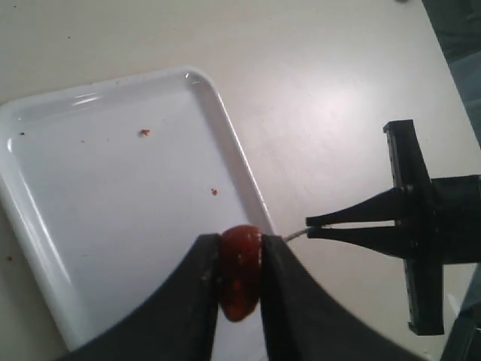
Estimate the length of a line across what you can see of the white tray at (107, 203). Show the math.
Physical size ≈ 19.1 cm
Edges: (18, 236), (236, 139)
Size in the image = sqrt((236 - 18)^2 + (236 - 139)^2) = 239 px
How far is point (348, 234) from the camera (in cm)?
26.4
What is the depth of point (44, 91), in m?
0.25
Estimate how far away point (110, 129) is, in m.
0.28
